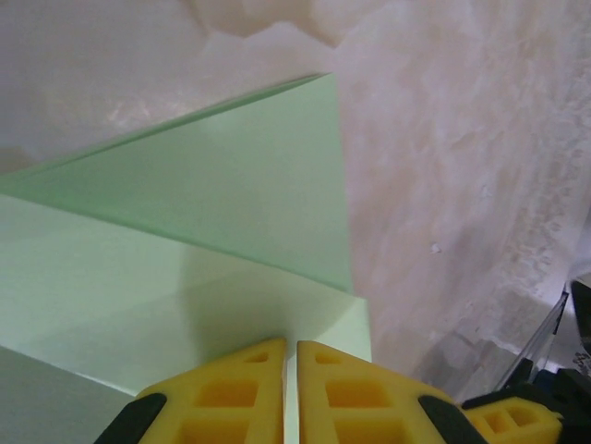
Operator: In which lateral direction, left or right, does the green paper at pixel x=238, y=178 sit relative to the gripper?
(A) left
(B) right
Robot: A
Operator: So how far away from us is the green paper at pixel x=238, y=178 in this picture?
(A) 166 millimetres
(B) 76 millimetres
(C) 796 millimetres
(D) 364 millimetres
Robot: B
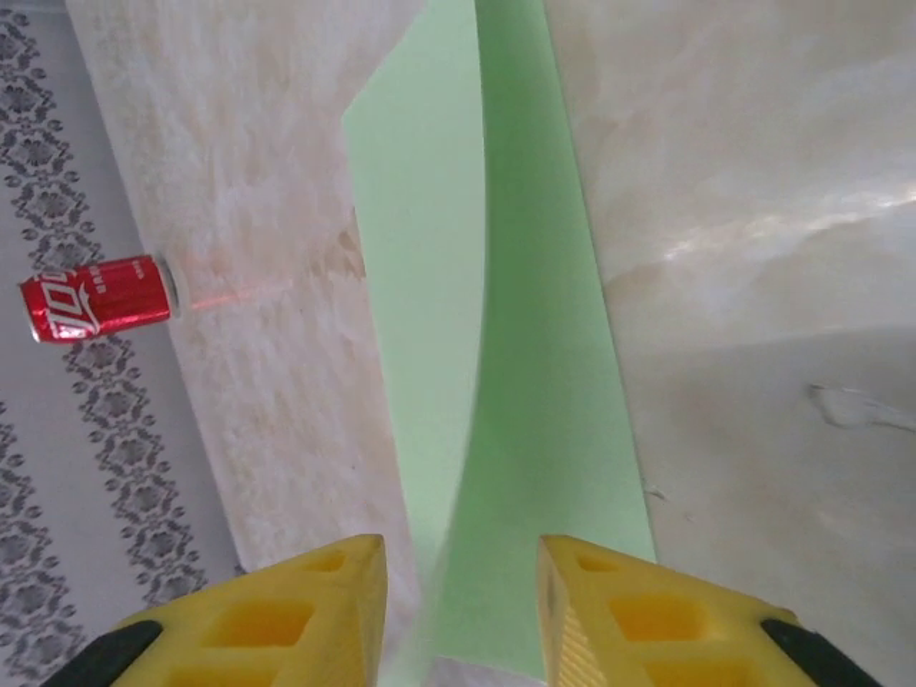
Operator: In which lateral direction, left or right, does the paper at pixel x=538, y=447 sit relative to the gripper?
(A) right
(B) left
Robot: A
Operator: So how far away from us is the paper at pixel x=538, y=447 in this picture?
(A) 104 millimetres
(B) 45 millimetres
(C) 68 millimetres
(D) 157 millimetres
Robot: D
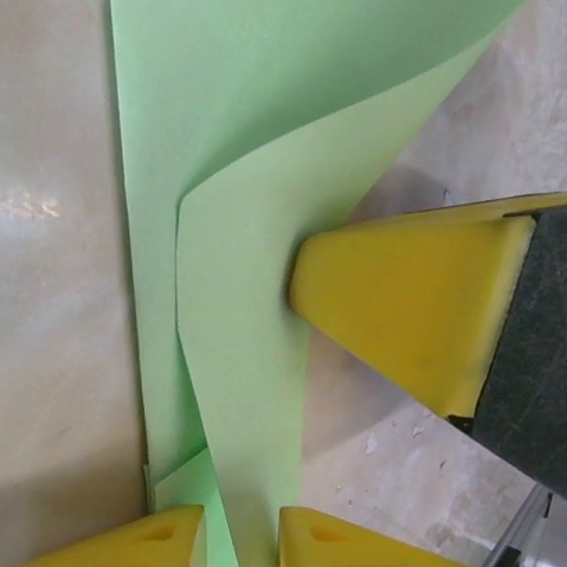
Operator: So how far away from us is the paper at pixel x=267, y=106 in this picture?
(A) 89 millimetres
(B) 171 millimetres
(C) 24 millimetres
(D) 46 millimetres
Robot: A
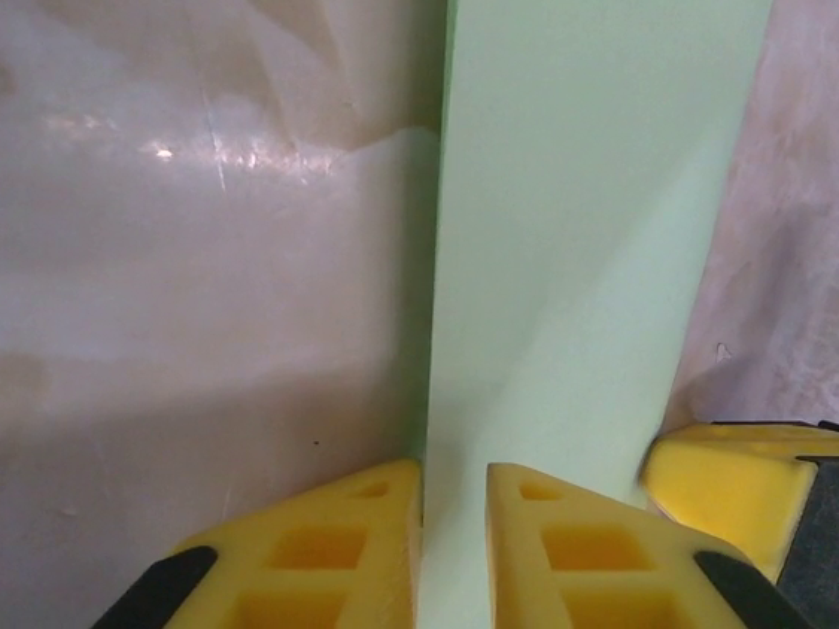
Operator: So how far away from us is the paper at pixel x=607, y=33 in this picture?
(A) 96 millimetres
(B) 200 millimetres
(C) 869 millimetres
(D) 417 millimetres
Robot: A
